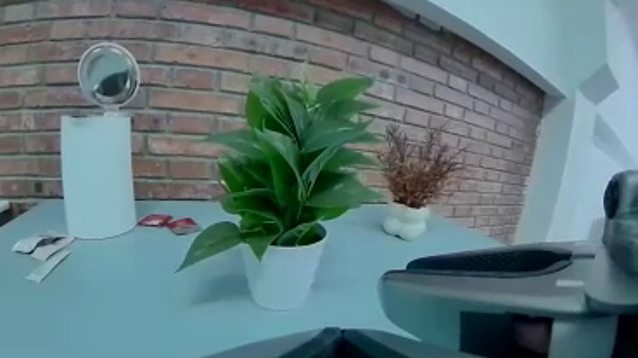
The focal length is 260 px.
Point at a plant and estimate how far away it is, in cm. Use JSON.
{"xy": [287, 170], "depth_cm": 23.0}
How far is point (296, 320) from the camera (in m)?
0.29
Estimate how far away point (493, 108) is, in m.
1.02
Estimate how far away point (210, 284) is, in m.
0.32
